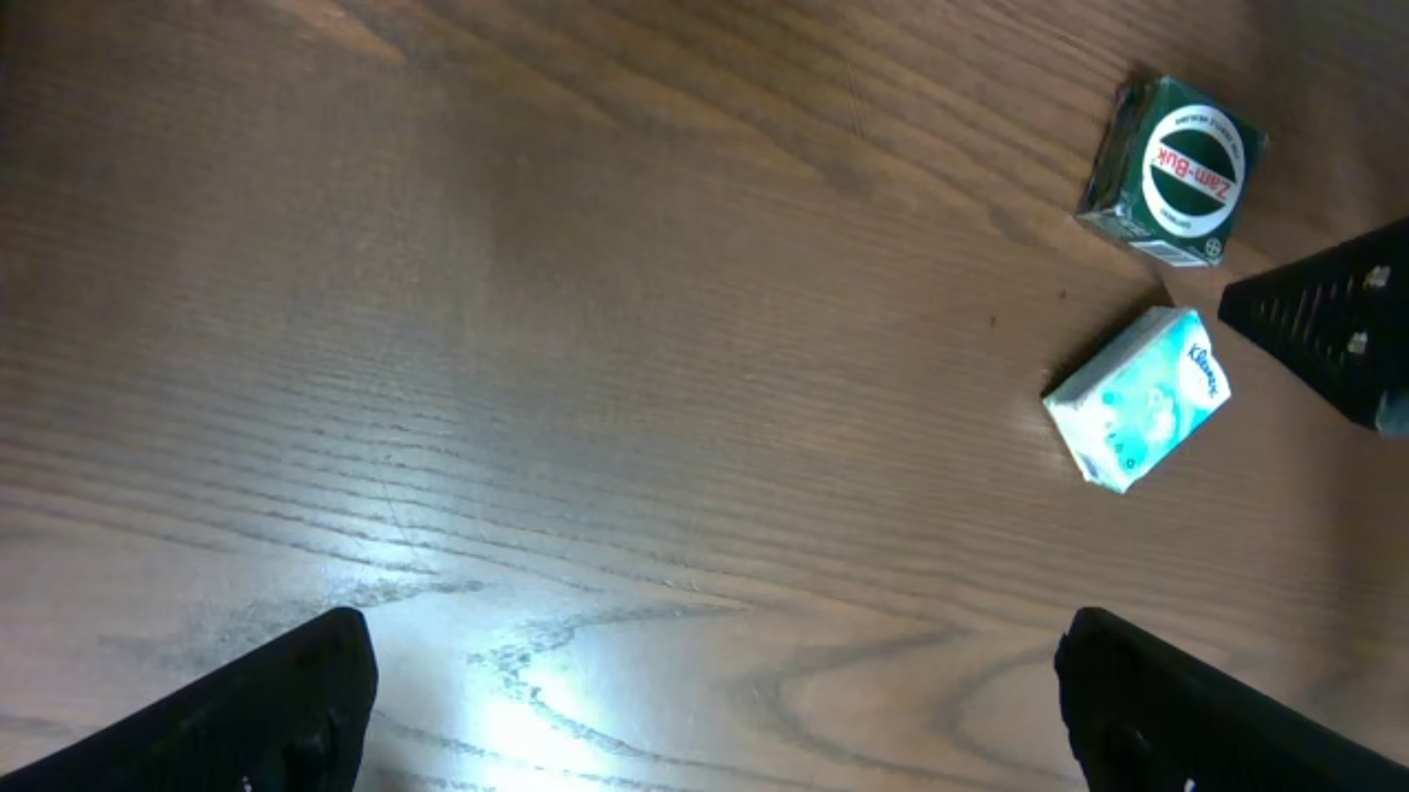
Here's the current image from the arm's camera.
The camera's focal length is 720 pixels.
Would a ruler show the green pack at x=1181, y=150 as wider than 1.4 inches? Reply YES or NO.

YES

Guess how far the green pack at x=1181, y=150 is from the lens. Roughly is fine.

The distance from the camera to the green pack at x=1181, y=150 is 31 centimetres.

